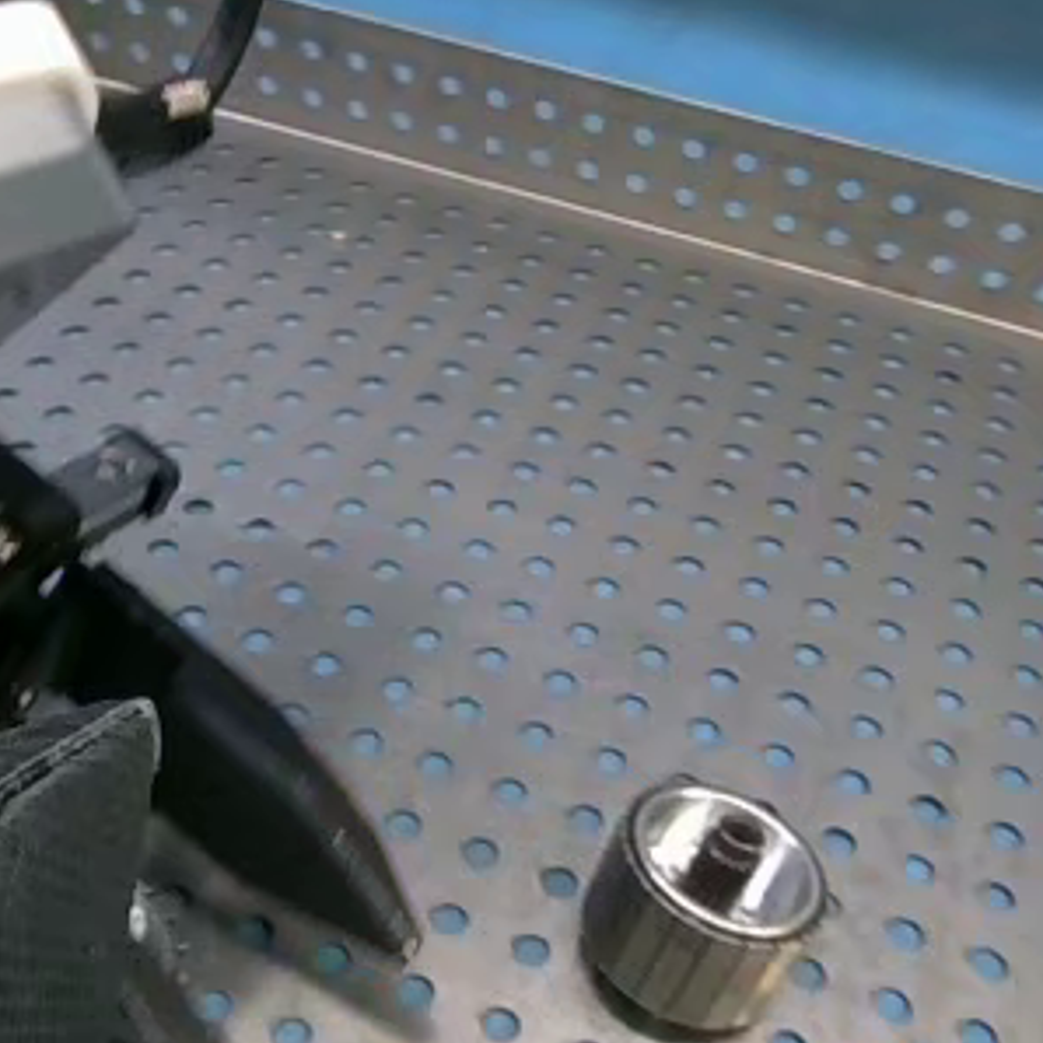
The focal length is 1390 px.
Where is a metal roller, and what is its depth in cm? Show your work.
Location: (708, 890)
Opposite edges: (635, 1007), (762, 806)
Span in the image = √((762 − 635)² + (1007 − 806)²) = 238 px
True span ≈ 3.7 cm
Distance from the camera = focal length × true span ÷ span in the image = 1390 × 3.7 ÷ 238 = 21.6 cm
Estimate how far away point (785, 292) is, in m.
0.372
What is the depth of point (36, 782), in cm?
8.4
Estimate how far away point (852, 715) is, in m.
0.268
